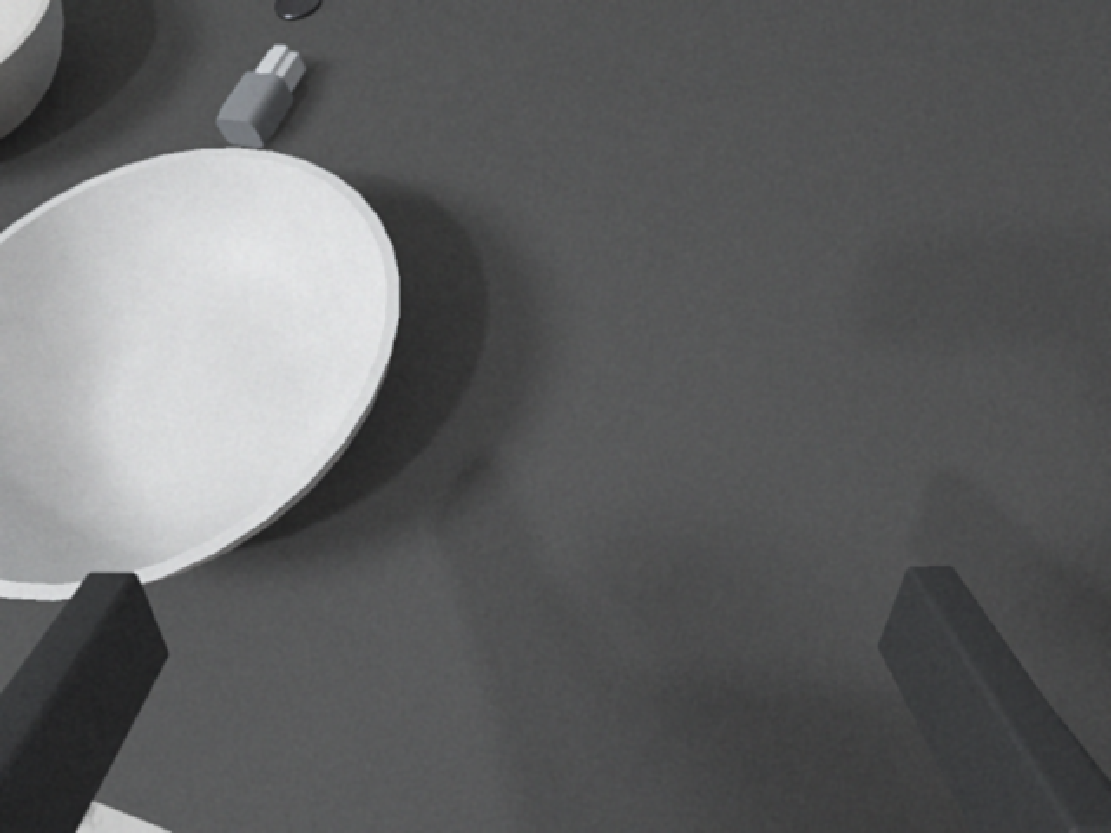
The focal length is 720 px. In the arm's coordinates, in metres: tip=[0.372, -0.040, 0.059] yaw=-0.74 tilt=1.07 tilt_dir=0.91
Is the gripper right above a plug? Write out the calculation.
Plug: at (261, 99)
Where the gripper would land if it went straight down: (568, 676)
Offset right in the image ≈ -0.098 m
Offset up in the image ≈ 0.188 m
Image right, in the arm's axes = (cos(yaw), sin(yaw)) = (cos(-0.74), sin(-0.74)) = (0.738, -0.674)
Image up, in the arm's axes = (-sin(yaw), cos(yaw)) = (0.674, 0.738)
Move = offset right × image right + offset up × image up = -0.098 × (0.738, -0.674) + 0.188 × (0.674, 0.738) = (0.054, 0.205) m
Goal = tip + move = (0.372, -0.040) + (0.054, 0.205) = (0.426, 0.165) m
Distance to move = √(0.054² + 0.205²) = 0.212 m
Lined up (within 0.02 m)? 0.212 ≥ 0.02, so no
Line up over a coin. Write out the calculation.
Coin: at (295, 9)
Where the gripper would land if it went straight down: (568, 676)
Offset right in the image ≈ -0.102 m
Offset up in the image ≈ 0.254 m
Image right, in the arm's axes = (cos(yaw), sin(yaw)) = (cos(-0.74), sin(-0.74)) = (0.738, -0.674)
Image up, in the arm's axes = (-sin(yaw), cos(yaw)) = (0.674, 0.738)
Move = offset right × image right + offset up × image up = -0.102 × (0.738, -0.674) + 0.254 × (0.674, 0.738) = (0.096, 0.256) m
Goal = tip + move = (0.372, -0.040) + (0.096, 0.256) = (0.468, 0.216) m
Distance to move = √(0.096² + 0.256²) = 0.273 m
Lined up to begin with (within 0.02 m)? 0.273 ≥ 0.02, so no
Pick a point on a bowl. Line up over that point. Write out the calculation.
Bowl: at (181, 361)
Where the gripper would land if it went straight down: (568, 676)
Offset right in the image ≈ -0.107 m
Offset up in the image ≈ 0.088 m
Image right, in the arm's axes = (cos(yaw), sin(yaw)) = (cos(-0.74), sin(-0.74)) = (0.738, -0.674)
Image up, in the arm's axes = (-sin(yaw), cos(yaw)) = (0.674, 0.738)
Move = offset right × image right + offset up × image up = -0.107 × (0.738, -0.674) + 0.088 × (0.674, 0.738) = (-0.020, 0.137) m
Goal = tip + move = (0.372, -0.040) + (-0.020, 0.137) = (0.352, 0.097) m
Distance to move = √((-0.020)² + 0.137²) = 0.138 m
Lined up to begin with (within 0.02 m)? 0.138 ≥ 0.02, so no
